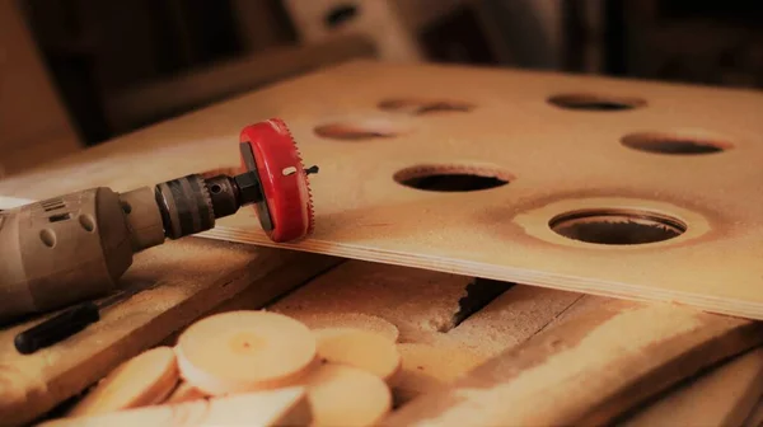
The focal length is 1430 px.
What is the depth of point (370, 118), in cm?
111.6
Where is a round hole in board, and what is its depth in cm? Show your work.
Pixel: (617, 226)
Endpoints: (548, 224), (687, 228)
Size in pixels = √((687 - 548)² + (228 - 224)²) = 139 px
Physical size ≈ 8.3 cm
Depth = focal length · physical size / size in pixels = 1430 · 8.3 / 139 = 85.4 cm
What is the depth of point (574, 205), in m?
0.856
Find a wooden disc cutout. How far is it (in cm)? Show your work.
Pixel: (244, 352)
Endpoints: (178, 357), (314, 346)
Size in pixels = √((314 - 178)² + (357 - 346)²) = 136 px
Physical size ≈ 6.4 cm
Depth = focal length · physical size / size in pixels = 1430 · 6.4 / 136 = 67.3 cm
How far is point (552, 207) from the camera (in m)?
0.850
